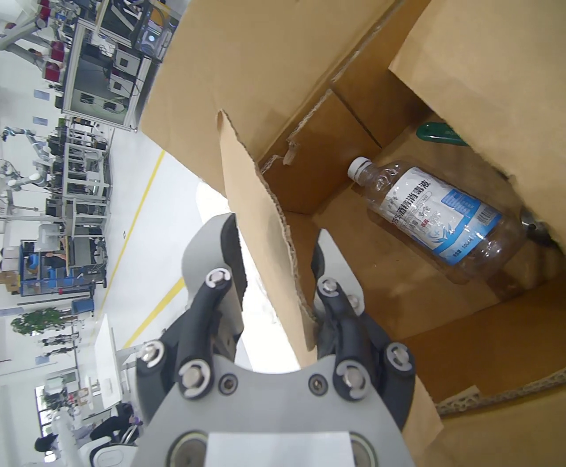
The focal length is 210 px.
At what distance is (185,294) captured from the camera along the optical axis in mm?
1965

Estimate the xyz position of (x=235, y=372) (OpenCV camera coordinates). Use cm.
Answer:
(-1.2, 4.1, 6.3)

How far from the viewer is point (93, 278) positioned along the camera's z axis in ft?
13.916

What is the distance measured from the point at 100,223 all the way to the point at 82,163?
4.113 ft

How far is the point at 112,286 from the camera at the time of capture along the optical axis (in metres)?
3.951

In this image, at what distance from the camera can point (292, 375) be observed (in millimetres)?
62

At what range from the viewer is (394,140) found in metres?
0.278

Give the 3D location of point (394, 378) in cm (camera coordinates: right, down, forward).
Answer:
(3.9, 4.7, 6.6)

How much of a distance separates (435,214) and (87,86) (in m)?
3.939

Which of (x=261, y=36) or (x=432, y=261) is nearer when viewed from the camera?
(x=261, y=36)

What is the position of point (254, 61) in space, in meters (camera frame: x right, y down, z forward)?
(-0.017, -0.141, 0.165)

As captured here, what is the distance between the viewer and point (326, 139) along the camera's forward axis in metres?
0.224

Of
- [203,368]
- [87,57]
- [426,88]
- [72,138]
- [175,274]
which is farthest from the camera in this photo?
[72,138]

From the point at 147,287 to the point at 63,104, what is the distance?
256.1 centimetres

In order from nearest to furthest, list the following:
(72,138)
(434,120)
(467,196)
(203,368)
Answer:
1. (203,368)
2. (467,196)
3. (434,120)
4. (72,138)

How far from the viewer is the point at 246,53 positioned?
0.531 ft

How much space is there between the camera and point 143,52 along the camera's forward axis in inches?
80.00

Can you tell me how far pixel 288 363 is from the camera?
40.4cm

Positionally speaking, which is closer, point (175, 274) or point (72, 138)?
point (175, 274)

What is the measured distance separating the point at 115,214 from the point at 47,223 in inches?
71.47

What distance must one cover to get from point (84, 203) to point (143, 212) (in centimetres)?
232.0

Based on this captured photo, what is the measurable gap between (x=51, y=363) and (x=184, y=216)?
6114mm
